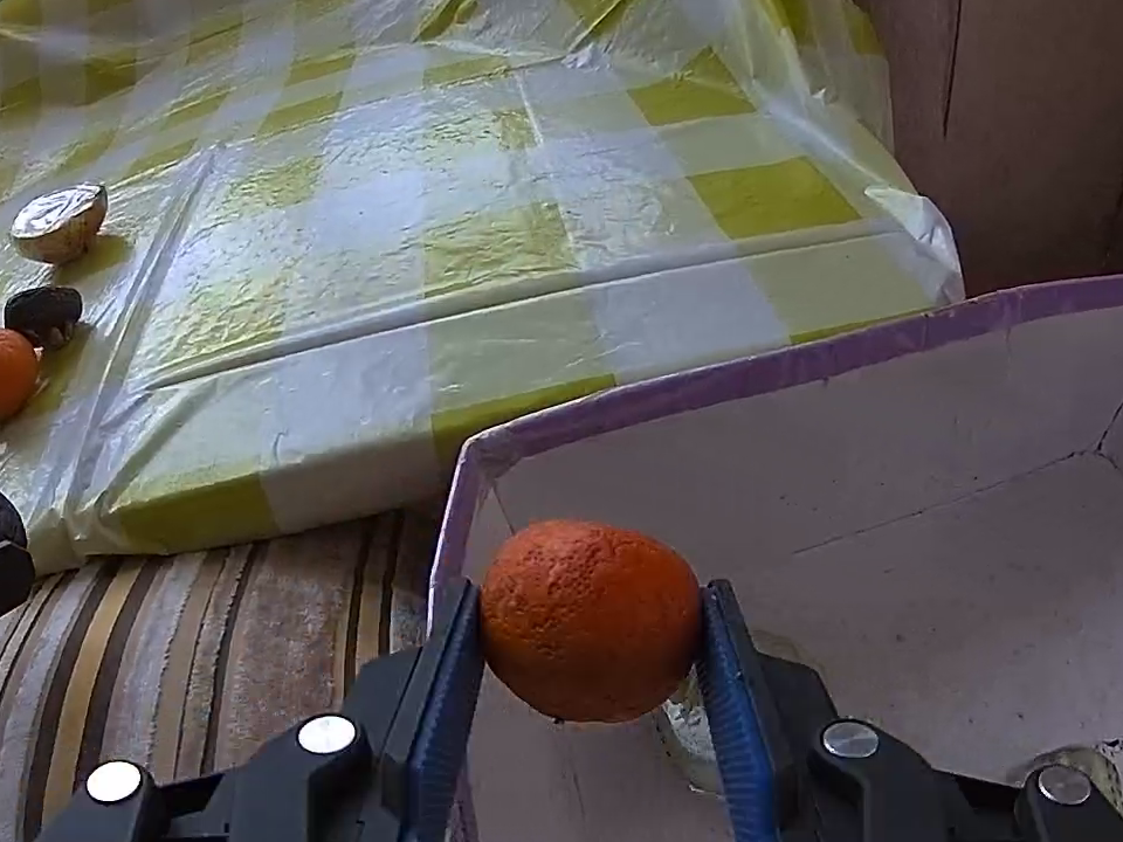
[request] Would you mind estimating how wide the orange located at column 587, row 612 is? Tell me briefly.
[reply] Roughly 3.4 centimeters.
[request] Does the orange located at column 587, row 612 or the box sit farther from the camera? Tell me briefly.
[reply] I'd go with the box.
